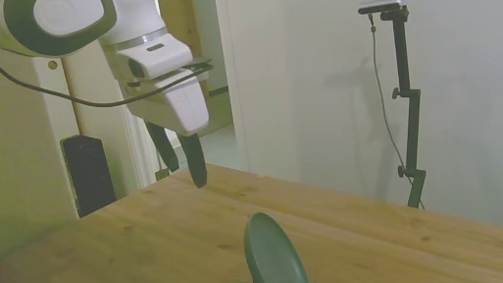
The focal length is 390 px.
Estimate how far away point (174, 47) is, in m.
0.473
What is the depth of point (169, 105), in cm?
47.6
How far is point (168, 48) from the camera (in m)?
0.470
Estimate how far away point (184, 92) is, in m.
0.459
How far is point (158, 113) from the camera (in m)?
0.517
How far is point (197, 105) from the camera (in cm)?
46.9
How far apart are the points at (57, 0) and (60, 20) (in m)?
0.020
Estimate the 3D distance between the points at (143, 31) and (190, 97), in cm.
10.0
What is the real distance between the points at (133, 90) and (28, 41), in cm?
17.8
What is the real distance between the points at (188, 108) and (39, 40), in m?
0.171
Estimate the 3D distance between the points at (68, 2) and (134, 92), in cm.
18.4
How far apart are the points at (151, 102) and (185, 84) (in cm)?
8.5
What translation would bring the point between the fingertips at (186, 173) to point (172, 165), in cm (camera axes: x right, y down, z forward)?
-2.8, -0.9, 2.7
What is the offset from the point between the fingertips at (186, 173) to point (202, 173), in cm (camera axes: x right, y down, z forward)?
3.0, -0.6, -4.2
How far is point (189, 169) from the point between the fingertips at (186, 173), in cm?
5.4
